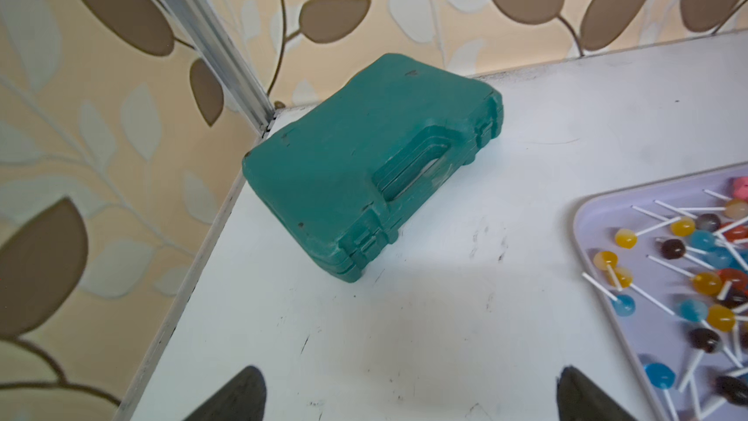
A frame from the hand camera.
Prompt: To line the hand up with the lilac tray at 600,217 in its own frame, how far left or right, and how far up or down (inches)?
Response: Right: 6.5 inches, then down: 1.1 inches

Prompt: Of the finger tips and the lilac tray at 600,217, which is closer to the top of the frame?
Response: The lilac tray at 600,217

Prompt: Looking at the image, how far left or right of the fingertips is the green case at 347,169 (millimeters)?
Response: Left: 61 millimeters

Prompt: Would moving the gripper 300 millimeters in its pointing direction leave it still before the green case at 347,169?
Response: No

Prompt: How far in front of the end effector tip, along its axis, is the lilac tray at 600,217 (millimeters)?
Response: 165 millimeters

